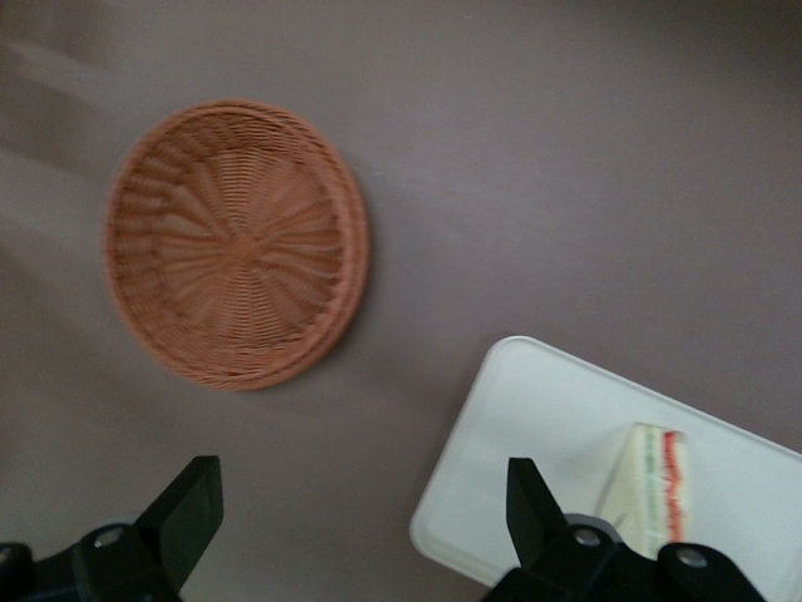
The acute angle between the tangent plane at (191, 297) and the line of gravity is 88°.
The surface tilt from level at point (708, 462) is 1°.
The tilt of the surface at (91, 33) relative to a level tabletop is 0°.
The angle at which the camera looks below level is 80°.
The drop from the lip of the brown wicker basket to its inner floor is 4.6 centimeters.
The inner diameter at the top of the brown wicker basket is 26.8 centimeters.
